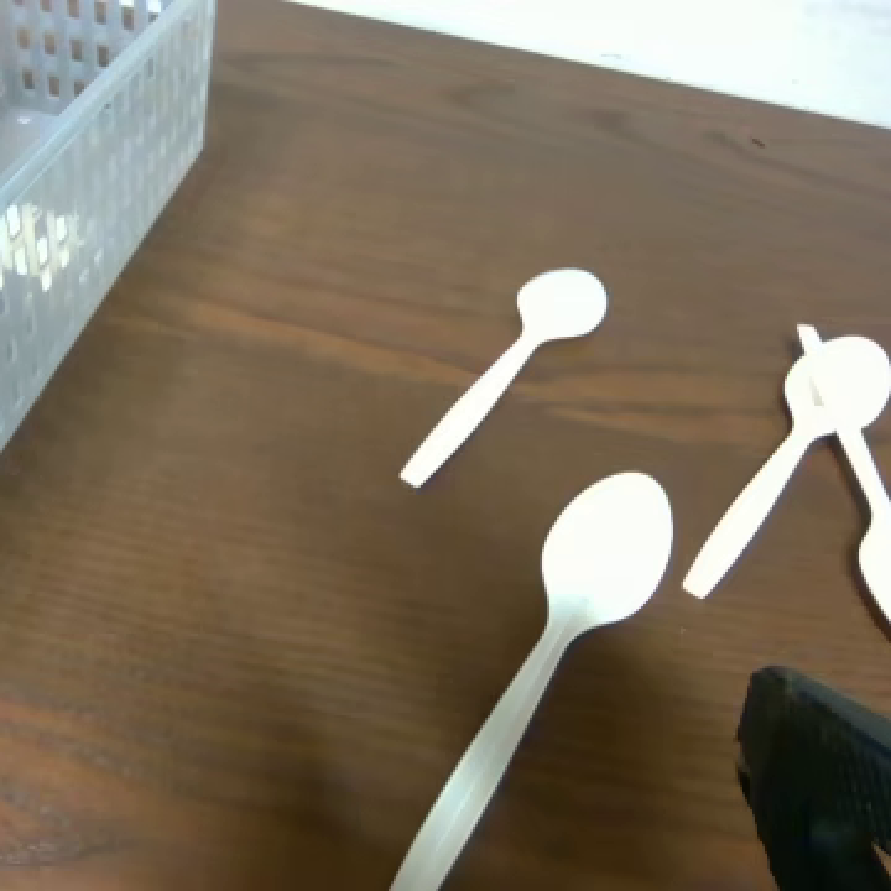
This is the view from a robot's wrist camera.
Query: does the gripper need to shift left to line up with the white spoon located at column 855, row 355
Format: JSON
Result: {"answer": false}
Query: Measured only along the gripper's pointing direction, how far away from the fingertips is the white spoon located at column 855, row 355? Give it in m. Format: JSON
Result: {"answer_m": 0.271}
